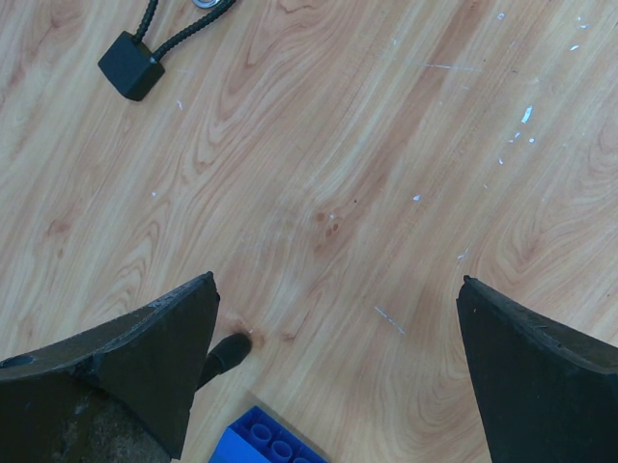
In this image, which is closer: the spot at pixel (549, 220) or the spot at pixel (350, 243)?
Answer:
the spot at pixel (549, 220)
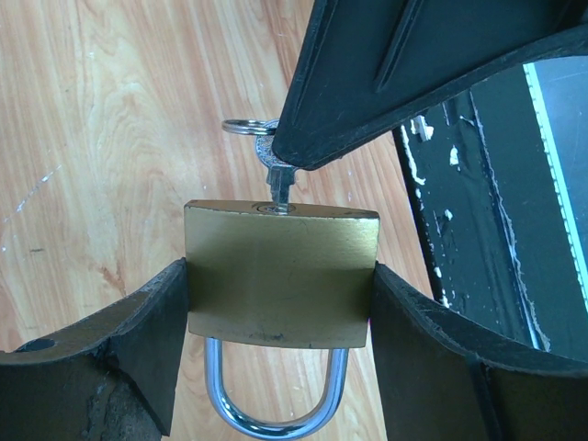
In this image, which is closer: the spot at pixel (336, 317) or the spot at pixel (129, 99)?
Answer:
the spot at pixel (336, 317)
